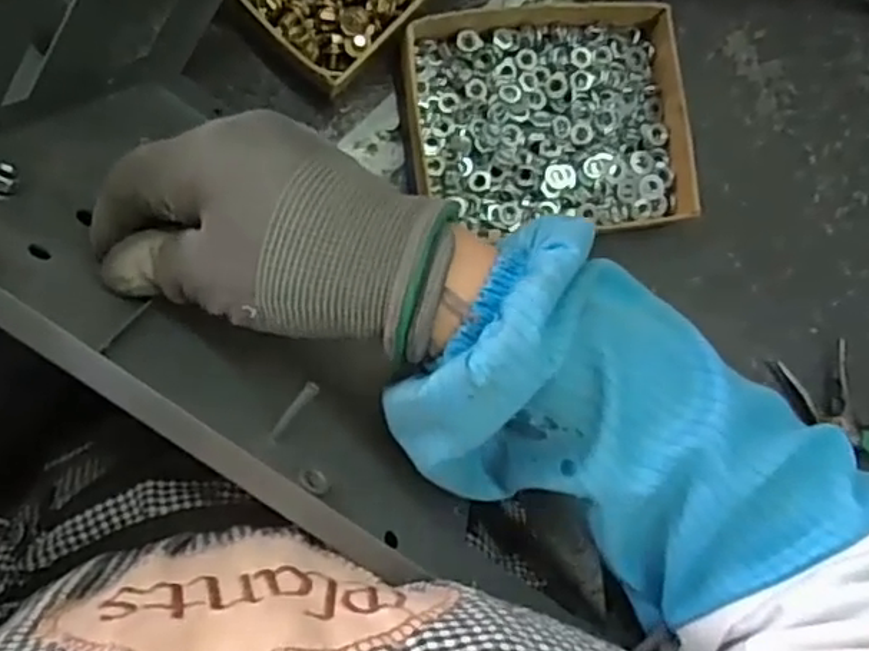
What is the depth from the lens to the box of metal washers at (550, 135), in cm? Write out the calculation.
Opposite edges: (402, 120), (689, 120)
True span parallel to the image plane: about 18.1 cm
Apparent span = 689 - 402 = 287 px
Focal length: about 830 px
Distance = focal length * true span / apparent span = 830 * 18.1 / 287 = 52.3 cm
